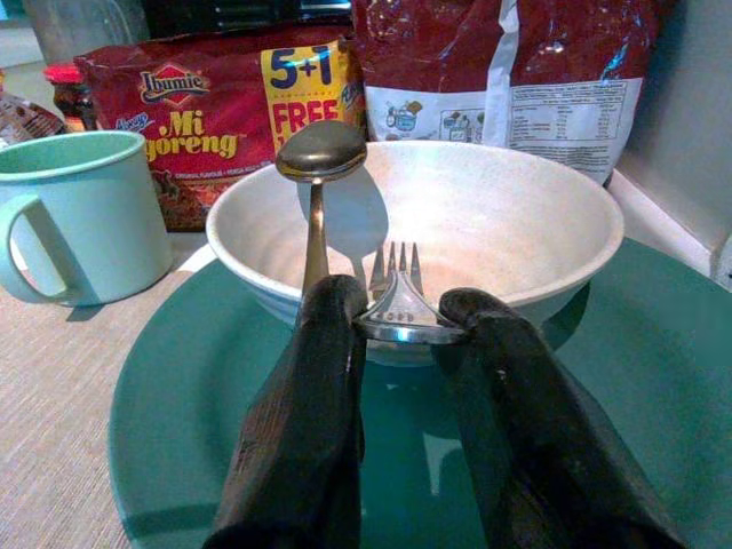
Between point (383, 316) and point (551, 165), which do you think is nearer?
point (383, 316)

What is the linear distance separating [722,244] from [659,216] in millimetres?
55

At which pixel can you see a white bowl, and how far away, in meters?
(504, 217), 0.225 meters

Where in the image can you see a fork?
(396, 280)

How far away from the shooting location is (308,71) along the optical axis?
27.6cm

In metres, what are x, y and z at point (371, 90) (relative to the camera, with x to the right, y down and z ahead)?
(0.003, -0.105, 0.271)

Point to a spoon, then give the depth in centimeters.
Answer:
(319, 149), 20.7 centimeters

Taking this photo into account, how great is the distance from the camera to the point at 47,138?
272 mm

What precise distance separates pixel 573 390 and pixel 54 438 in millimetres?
193

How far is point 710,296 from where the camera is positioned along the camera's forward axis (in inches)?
7.02

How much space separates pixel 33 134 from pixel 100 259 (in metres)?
0.18

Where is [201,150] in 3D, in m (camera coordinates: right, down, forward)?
(-0.107, -0.077, 0.301)

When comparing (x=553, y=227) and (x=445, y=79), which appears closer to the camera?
(x=553, y=227)

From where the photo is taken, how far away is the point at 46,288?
24.7 cm

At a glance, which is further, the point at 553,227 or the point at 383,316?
the point at 553,227

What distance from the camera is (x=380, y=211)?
24.5 centimetres

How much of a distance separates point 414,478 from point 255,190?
138 millimetres

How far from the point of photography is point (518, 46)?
9.68 inches

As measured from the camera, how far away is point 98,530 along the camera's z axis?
14.5 centimetres

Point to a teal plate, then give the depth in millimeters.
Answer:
(172, 388), 165 millimeters

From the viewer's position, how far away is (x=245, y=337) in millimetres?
201
